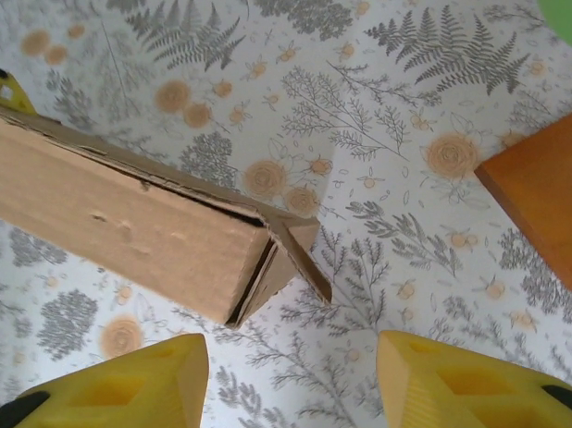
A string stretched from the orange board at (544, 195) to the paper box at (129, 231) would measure 30 centimeters.
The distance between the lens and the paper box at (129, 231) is 17 centimeters.
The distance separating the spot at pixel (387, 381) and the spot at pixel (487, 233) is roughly 26 centimeters.
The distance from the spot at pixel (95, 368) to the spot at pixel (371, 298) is 26 centimeters.
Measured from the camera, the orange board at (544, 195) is 29 centimeters away.
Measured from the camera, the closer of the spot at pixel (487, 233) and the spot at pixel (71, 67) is the spot at pixel (487, 233).
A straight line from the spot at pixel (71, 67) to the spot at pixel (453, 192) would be 45 centimeters long.
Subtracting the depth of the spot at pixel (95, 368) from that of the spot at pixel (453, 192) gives 24 centimeters.
